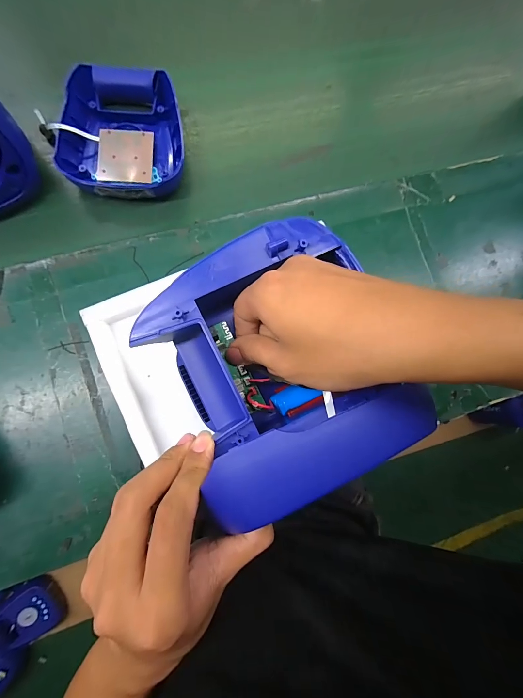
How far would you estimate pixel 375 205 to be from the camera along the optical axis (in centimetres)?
51.0

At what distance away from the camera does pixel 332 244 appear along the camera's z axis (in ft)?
0.741

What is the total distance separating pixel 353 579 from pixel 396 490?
1346mm

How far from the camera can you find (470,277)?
522 millimetres

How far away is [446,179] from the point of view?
0.535 m

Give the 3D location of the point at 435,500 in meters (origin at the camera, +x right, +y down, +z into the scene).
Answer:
(0.787, 0.689, 1.330)

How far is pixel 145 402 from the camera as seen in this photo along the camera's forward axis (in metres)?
0.400

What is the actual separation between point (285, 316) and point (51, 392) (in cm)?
38.2

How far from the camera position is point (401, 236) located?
50.6 centimetres

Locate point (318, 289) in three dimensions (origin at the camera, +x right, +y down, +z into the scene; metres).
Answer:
(0.031, -0.033, 0.169)

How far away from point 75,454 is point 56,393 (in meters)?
0.085

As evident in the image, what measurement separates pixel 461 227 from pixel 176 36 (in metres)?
0.595

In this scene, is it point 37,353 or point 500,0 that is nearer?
point 37,353

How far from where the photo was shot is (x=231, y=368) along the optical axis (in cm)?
25.6

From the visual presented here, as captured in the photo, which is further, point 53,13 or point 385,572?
point 53,13

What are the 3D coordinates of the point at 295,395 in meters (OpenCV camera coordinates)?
(0.028, 0.039, 0.245)

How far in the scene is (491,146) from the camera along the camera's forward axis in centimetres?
58.9

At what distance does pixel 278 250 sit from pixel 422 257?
1.296 ft

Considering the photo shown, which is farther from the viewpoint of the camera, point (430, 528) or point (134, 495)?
point (430, 528)

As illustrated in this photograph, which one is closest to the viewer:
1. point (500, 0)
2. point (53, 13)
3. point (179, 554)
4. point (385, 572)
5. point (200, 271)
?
point (179, 554)

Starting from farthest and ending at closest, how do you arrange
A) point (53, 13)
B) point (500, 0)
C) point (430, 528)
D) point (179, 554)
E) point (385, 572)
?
point (430, 528)
point (500, 0)
point (53, 13)
point (385, 572)
point (179, 554)

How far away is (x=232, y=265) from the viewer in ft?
0.730

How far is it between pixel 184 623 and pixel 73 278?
43.2 centimetres
